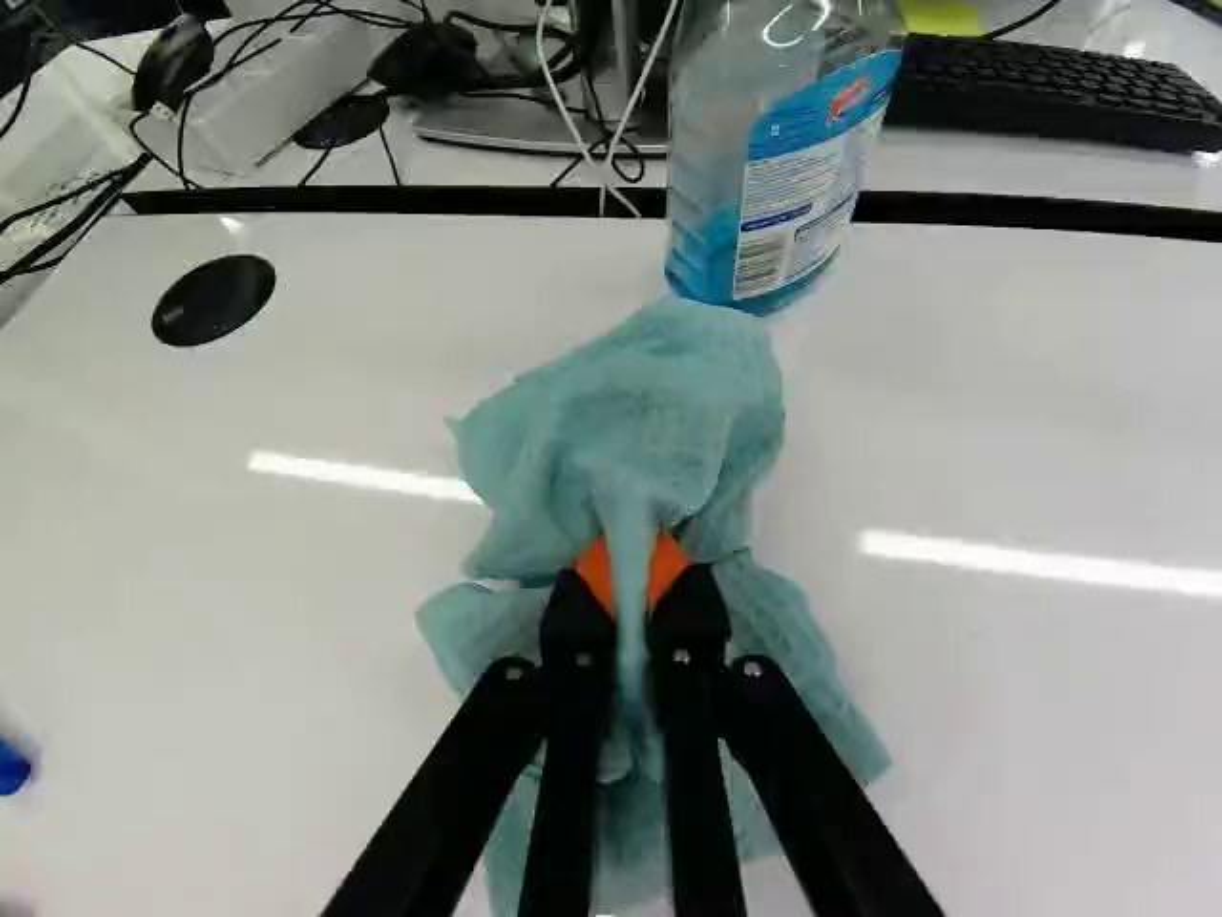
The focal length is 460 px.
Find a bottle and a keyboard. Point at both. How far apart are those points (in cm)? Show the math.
Bottle: at (778, 81), depth ≈ 17.3 cm
Keyboard: at (961, 85), depth ≈ 31.9 cm
Offset in the image plane ≈ 22.4 cm
Depth offset = 31.9 - 17.3 = 14.6 cm
Distance = sqrt(offset in the image plane^2 + depth offset^2) = sqrt(22.4^2 + 14.6^2) = 26.7 cm
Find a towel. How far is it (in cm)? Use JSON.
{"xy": [652, 430], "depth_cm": 15.2}
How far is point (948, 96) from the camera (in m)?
0.322
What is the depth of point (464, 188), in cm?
34.7
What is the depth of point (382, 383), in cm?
27.4
